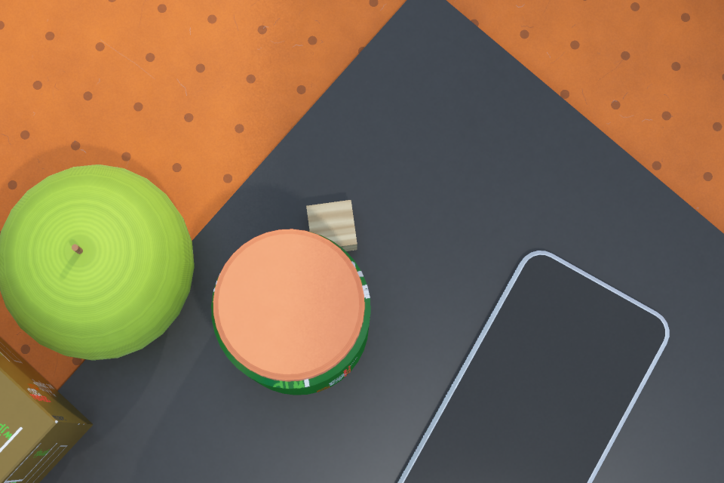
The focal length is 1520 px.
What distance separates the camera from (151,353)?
649 mm

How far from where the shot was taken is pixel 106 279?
58.2cm

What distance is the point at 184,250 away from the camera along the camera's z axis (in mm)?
606

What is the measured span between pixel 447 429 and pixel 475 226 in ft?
0.292

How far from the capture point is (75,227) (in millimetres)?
583

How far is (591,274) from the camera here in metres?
0.655

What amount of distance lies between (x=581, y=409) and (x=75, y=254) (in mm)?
220

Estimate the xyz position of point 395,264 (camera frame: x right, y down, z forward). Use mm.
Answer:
(14, 10, 655)

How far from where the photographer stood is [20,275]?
0.587 metres

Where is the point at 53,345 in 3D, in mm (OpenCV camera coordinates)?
(-122, 41, 600)

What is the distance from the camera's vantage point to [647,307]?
646 mm

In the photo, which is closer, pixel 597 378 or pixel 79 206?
pixel 79 206

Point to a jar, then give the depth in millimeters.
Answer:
(292,311), 552 millimeters

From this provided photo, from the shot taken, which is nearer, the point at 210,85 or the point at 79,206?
the point at 79,206

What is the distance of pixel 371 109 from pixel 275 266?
0.133 metres

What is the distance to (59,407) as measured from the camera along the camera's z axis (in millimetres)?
607

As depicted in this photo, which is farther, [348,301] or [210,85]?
[210,85]
